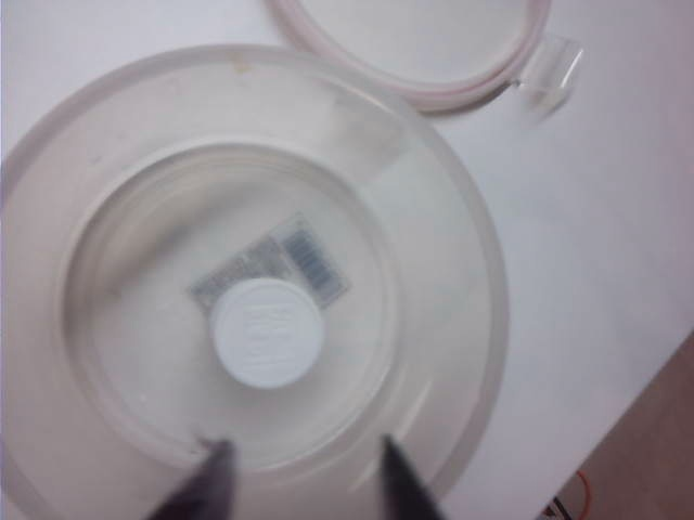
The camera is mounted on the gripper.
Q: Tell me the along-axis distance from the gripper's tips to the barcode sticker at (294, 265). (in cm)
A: 12.0 cm
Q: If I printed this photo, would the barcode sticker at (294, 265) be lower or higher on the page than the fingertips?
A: higher
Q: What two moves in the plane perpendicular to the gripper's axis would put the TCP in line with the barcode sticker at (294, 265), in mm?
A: 19 mm left, 25 mm down
